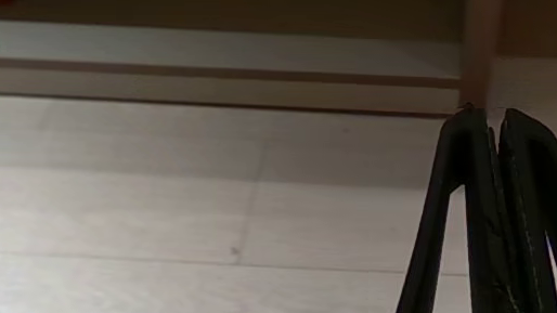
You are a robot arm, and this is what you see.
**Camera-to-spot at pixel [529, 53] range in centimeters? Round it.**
102

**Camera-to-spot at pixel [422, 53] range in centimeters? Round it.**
94

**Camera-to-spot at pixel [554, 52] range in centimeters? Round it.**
101

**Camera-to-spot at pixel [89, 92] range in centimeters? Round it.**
105

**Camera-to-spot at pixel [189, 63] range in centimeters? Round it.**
98

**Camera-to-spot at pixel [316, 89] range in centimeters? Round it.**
96

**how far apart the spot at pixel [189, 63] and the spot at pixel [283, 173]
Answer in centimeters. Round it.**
19

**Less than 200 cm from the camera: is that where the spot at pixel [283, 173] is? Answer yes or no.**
Yes.

